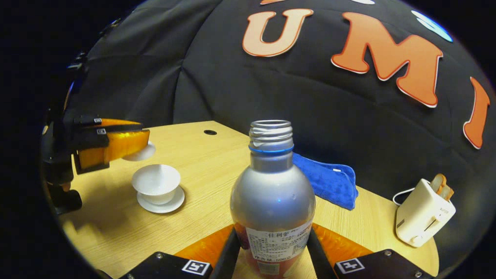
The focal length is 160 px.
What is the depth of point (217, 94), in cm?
67.0
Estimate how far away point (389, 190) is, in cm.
43.5
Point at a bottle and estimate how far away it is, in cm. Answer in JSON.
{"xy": [272, 197], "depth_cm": 8.7}
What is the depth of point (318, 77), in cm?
42.4
